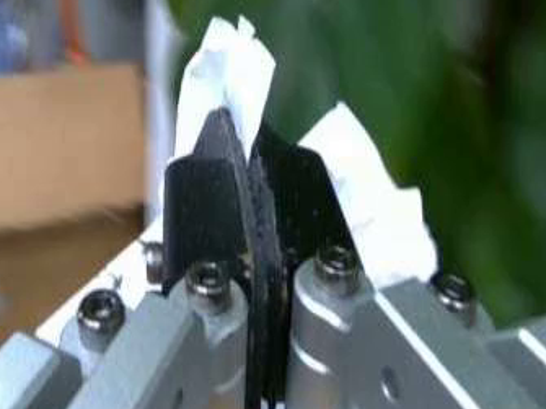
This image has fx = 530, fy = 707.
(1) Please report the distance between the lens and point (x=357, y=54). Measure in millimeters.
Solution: 290 millimeters
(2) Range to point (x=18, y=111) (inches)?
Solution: 28.7 inches
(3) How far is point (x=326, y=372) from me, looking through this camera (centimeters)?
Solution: 9.3 centimeters
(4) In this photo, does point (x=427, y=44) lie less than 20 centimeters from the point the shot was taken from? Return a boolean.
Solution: false
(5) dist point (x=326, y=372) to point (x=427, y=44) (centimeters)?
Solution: 20.2 centimeters
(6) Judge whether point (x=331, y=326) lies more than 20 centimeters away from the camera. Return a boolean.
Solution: false
